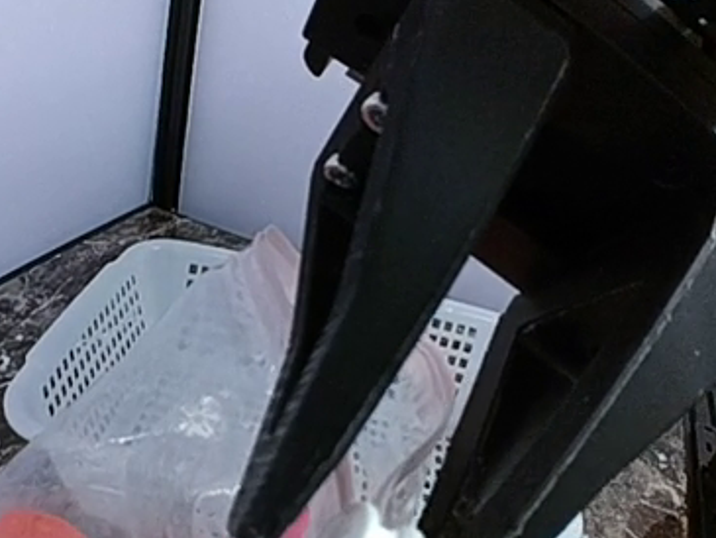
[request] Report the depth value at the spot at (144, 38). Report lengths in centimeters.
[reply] 78.0
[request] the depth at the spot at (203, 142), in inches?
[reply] 35.5
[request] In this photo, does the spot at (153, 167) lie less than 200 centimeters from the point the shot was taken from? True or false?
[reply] True.
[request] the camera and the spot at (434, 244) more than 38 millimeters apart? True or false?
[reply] True.
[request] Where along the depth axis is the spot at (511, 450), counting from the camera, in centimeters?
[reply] 8.5
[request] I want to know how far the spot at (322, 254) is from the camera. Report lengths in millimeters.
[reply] 116
